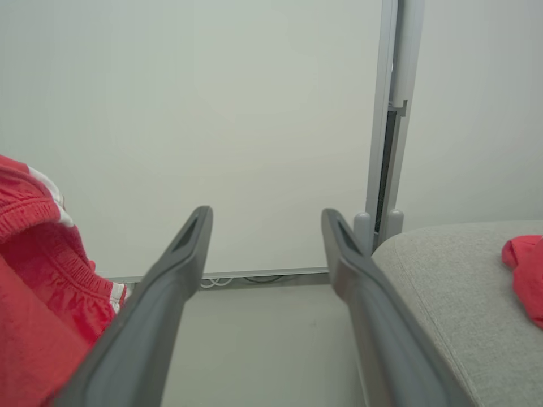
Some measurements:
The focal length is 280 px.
The z-distance from the camera to the spot at pixel (204, 334) is 676 mm.
Measured in 3D, the distance from the spot at pixel (268, 190) to the spot at pixel (212, 110) is 216 mm.
The z-distance from the camera to the spot at pixel (442, 67) is 542 mm.
The actual distance between the spot at pixel (204, 334) and the spot at pixel (442, 67) is close to 794 mm.
The spot at pixel (268, 190) lies at roughly 653 mm from the camera.
The spot at pixel (519, 139) is at a depth of 603 mm.
Looking through the camera, the spot at pixel (420, 40) is about 522 mm away.
The depth of the spot at pixel (309, 82) is 553 mm.
